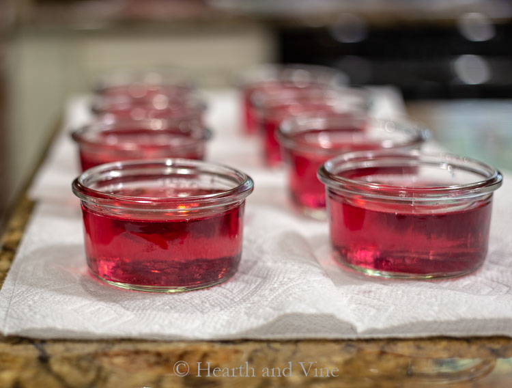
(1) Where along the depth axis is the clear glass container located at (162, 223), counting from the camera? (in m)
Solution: The depth is 0.500 m.
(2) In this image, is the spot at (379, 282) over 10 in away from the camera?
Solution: yes
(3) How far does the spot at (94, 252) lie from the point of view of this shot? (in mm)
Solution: Roughly 517 mm from the viewpoint.
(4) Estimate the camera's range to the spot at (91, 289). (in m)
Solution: Approximately 0.504 m.
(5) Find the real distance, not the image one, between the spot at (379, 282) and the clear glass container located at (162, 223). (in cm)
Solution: Approximately 10.8 cm.
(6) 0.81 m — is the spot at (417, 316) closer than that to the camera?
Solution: yes
